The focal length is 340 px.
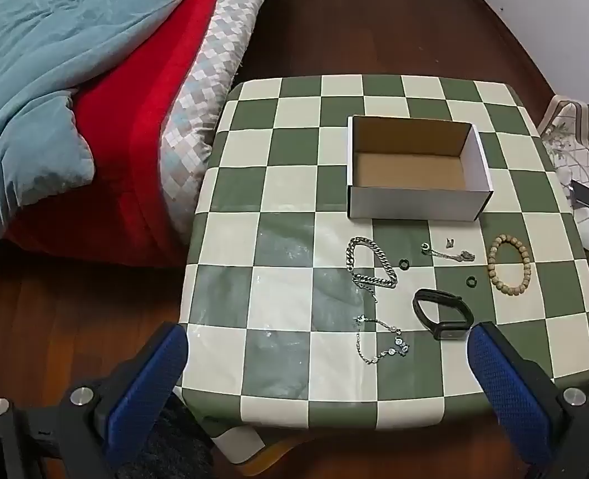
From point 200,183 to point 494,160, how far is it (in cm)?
46.7

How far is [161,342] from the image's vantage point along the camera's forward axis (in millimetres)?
96

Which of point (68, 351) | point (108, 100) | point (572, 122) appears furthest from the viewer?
point (68, 351)

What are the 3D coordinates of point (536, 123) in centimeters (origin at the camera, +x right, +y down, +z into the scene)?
(93.0, -44.3, 101.8)

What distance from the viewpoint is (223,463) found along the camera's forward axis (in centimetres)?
66.8

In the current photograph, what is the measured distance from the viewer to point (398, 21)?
4.619 ft

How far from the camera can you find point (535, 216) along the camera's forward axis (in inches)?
15.63

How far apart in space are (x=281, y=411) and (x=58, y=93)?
63.8cm

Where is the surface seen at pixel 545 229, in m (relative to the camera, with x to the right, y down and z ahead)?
(0.351, -0.010, 0.385)

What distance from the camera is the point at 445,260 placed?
38.9 cm

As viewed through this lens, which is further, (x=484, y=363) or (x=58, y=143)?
(x=58, y=143)

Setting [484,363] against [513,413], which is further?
[484,363]

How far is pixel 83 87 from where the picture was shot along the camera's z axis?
57.2cm

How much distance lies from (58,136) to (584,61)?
4.896 ft

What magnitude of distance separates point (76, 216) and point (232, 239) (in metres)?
0.404

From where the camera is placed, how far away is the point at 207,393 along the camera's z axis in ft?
1.150

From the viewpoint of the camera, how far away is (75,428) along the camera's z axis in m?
0.057

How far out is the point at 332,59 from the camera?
4.176ft

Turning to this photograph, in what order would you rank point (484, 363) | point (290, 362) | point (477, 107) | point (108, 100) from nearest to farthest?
point (484, 363)
point (290, 362)
point (477, 107)
point (108, 100)

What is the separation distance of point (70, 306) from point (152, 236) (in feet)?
1.862

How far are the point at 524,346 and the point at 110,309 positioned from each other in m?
0.981

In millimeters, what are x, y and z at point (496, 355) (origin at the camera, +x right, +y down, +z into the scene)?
(57, 34, 82)

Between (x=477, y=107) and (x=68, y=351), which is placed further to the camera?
(x=68, y=351)
